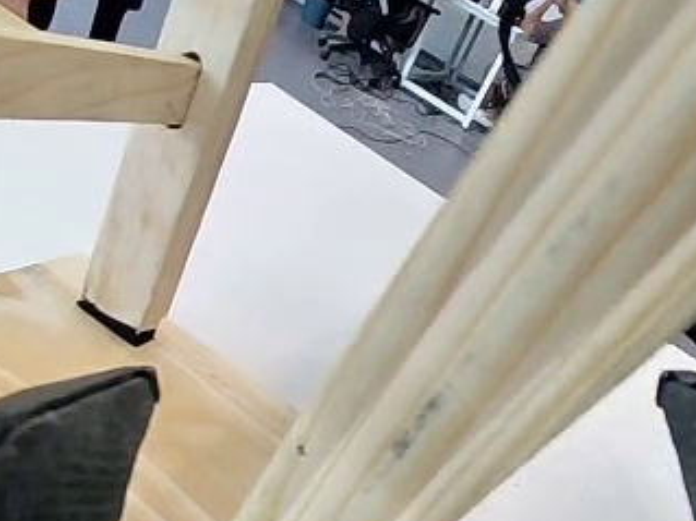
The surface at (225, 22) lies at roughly 25.0 cm from the camera.
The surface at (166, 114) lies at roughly 25.5 cm from the camera.
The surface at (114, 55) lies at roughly 21.9 cm from the camera.
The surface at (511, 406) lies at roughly 11.7 cm from the camera.
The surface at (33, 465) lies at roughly 6.9 cm from the camera.
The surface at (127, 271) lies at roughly 30.1 cm from the camera.
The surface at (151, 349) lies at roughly 31.8 cm from the camera.
